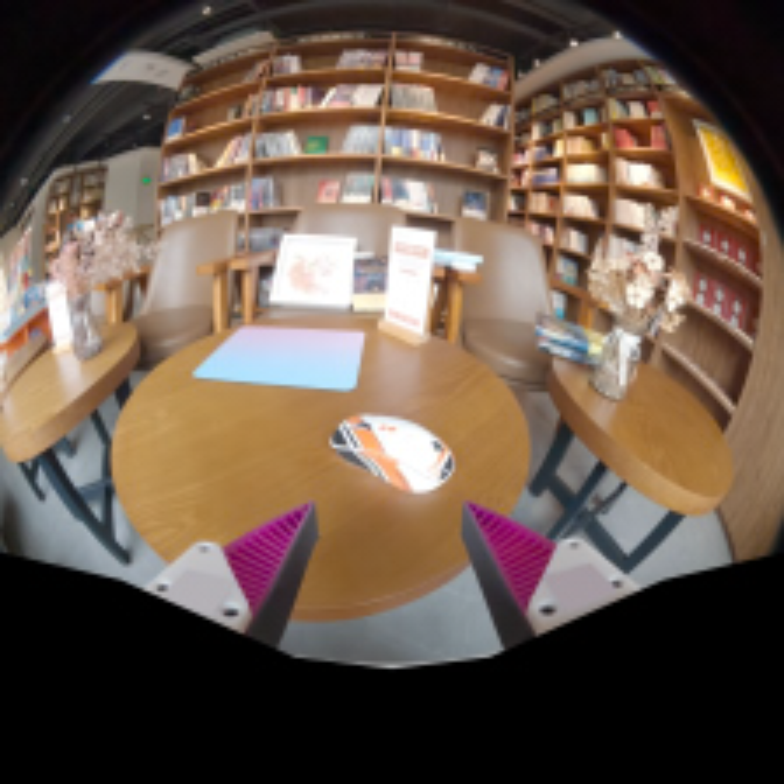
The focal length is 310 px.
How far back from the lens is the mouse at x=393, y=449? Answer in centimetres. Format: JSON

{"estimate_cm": 28.0}

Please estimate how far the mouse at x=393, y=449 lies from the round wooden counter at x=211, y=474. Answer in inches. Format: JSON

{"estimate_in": 7.3}

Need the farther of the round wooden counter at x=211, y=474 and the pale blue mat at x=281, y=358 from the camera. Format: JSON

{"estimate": "pale blue mat"}

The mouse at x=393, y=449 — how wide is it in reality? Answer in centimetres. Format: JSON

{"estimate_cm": 6.6}

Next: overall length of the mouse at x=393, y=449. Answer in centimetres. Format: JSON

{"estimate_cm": 12.0}

